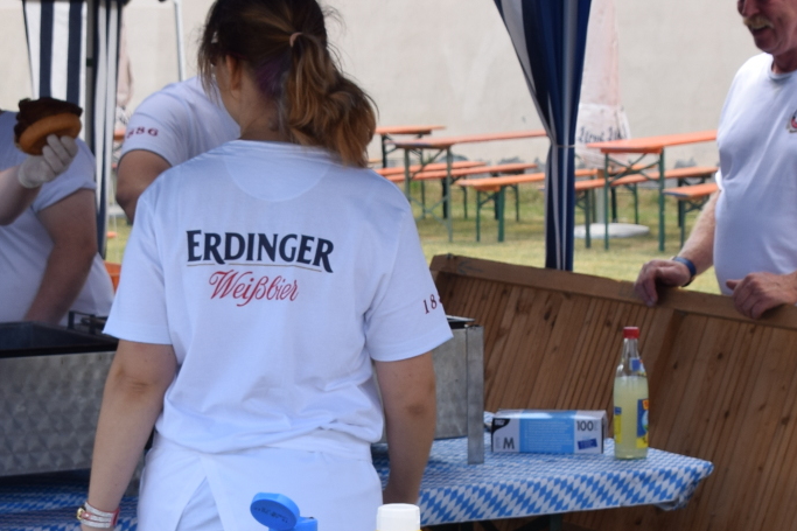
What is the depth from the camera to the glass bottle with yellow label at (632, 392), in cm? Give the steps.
Edge pixels: (630, 326), (630, 459)
True size across the line of sight ≈ 29.5 cm
Apparent size = 459 - 326 = 133 px
Focal length ≈ 1810 px
Distance = focal length * true size / apparent size = 1810 * 29.5 / 133 = 401.5 cm
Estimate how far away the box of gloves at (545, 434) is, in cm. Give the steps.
Edge pixels: (489, 431), (602, 431)
True size across the line of sight ≈ 25.4 cm
Apparent size = 602 - 489 = 113 px
Distance = focal length * true size / apparent size = 1810 * 25.4 / 113 = 406.8 cm
